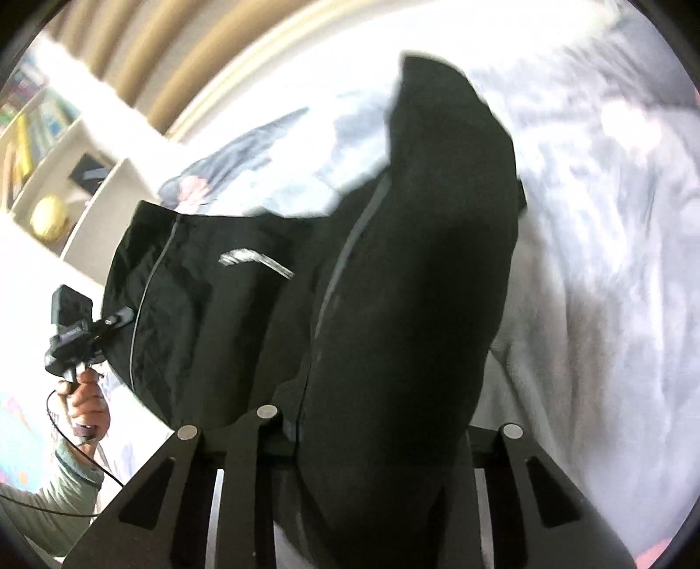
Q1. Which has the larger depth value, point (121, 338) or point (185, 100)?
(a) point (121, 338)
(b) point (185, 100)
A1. b

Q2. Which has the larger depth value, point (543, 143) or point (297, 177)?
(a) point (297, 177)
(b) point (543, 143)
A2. a

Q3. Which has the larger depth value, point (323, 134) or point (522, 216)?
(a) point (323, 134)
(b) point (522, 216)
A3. a

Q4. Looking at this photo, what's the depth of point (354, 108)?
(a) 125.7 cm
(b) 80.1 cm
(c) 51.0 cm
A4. c

